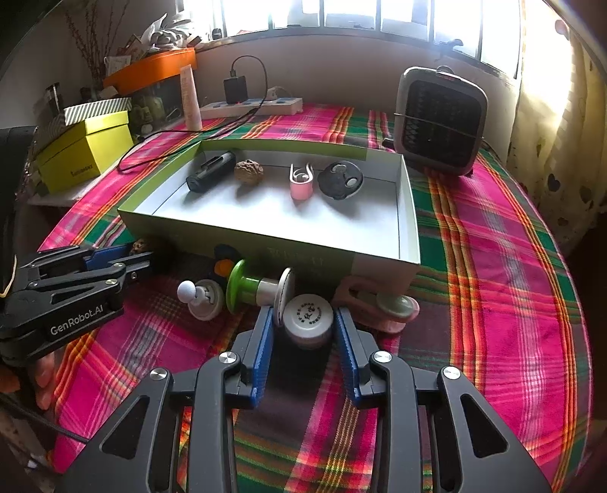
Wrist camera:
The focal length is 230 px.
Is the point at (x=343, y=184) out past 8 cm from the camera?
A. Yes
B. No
A. Yes

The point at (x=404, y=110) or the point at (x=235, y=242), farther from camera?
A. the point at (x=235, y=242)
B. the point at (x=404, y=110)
B. the point at (x=404, y=110)

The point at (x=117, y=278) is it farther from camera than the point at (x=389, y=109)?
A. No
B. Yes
A. No

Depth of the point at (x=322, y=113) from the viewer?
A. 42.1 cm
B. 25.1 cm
A. 42.1 cm

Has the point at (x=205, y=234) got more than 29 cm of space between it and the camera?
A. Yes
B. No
B. No

